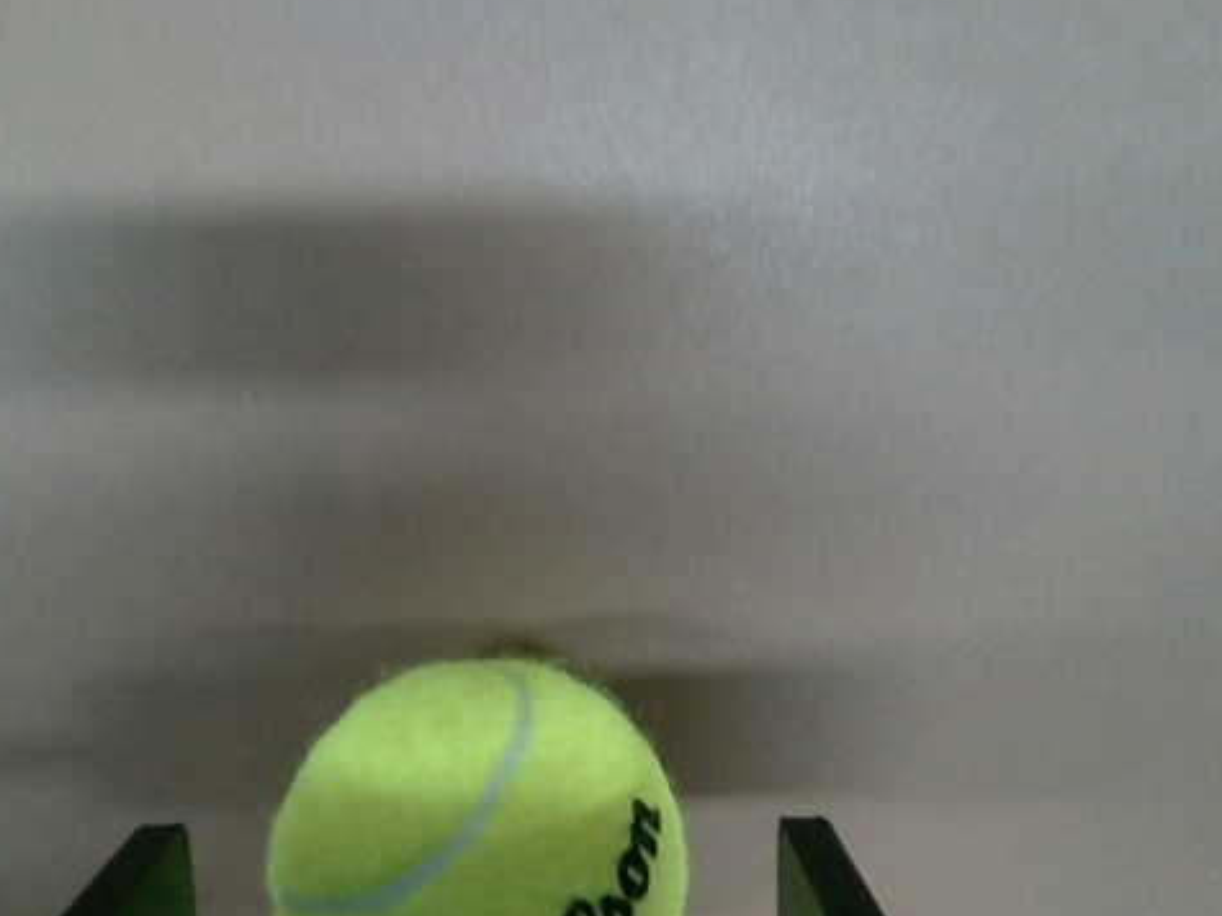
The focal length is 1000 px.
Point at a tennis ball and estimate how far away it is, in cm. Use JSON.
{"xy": [479, 858], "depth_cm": 14.0}
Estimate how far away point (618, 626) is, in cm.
19.2
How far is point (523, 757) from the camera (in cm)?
14.8
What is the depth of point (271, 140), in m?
0.170
